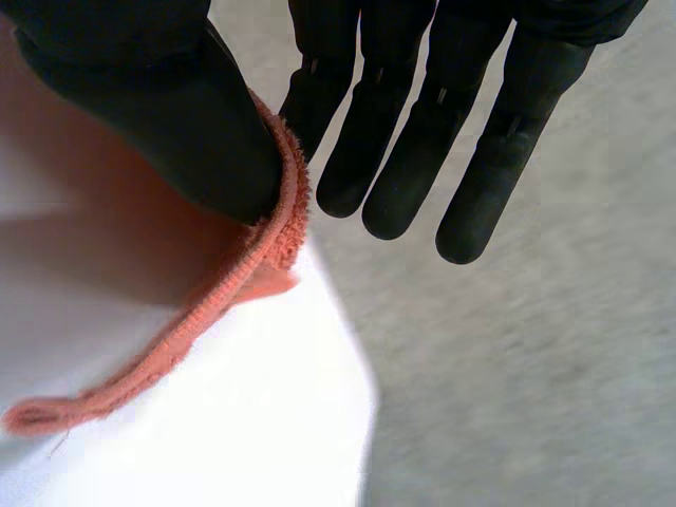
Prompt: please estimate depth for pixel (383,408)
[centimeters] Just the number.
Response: 63.6

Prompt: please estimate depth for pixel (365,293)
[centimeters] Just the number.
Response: 60.4

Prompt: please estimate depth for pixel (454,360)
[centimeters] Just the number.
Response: 59.6

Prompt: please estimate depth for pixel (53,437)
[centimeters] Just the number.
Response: 17.9

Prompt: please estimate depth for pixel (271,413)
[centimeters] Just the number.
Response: 34.0

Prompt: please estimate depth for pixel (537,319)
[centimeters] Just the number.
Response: 55.7

